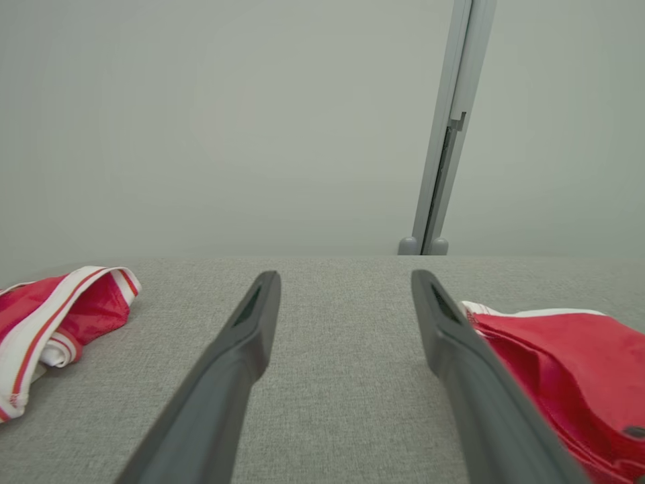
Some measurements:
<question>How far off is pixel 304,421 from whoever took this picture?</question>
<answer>around 19.4 centimeters</answer>
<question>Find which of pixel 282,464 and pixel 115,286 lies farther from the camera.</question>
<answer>pixel 115,286</answer>
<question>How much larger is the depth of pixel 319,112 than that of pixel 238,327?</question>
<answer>around 52.6 centimeters</answer>
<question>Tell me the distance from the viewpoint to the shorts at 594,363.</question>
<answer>around 17.7 centimeters</answer>
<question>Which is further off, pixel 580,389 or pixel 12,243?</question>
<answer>pixel 12,243</answer>
